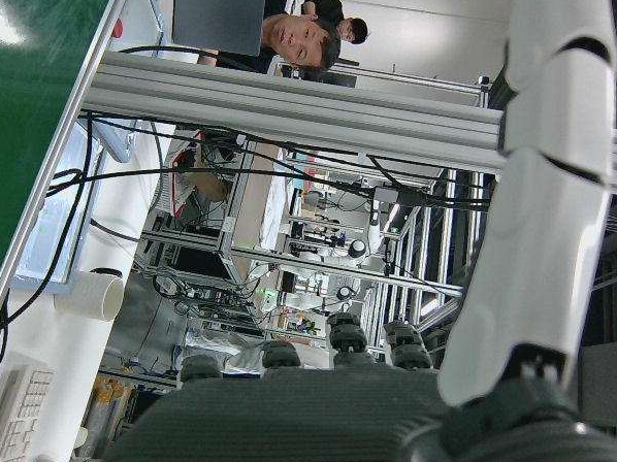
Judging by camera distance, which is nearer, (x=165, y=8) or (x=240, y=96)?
(x=240, y=96)

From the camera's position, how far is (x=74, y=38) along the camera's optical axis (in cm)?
32.9

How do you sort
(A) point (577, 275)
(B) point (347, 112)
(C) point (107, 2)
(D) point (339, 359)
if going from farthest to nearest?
1. (B) point (347, 112)
2. (C) point (107, 2)
3. (D) point (339, 359)
4. (A) point (577, 275)

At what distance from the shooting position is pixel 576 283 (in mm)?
74

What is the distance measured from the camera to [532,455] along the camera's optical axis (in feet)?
0.205

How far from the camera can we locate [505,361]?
0.243ft

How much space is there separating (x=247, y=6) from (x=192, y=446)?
1.185 m

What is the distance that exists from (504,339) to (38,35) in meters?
0.320

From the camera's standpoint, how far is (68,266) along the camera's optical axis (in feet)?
2.711

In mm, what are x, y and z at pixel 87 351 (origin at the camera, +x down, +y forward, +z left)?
(253, 1000, 466)

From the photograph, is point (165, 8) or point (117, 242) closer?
point (117, 242)

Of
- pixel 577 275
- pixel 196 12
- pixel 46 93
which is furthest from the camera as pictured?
pixel 196 12

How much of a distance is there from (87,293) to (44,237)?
151 mm

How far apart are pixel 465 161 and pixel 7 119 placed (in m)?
0.395

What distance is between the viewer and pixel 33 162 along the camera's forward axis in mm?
305

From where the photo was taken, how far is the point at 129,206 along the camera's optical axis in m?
1.073

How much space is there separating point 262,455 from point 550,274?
5.8cm

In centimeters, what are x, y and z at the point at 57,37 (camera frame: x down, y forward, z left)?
(-12.5, 30.8, 16.2)

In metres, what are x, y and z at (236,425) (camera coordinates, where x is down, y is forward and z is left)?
(0.037, 0.090, 0.014)

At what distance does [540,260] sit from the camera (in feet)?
0.247

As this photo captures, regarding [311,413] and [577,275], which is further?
[311,413]

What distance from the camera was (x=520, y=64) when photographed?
11.3 cm

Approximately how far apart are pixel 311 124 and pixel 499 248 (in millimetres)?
425
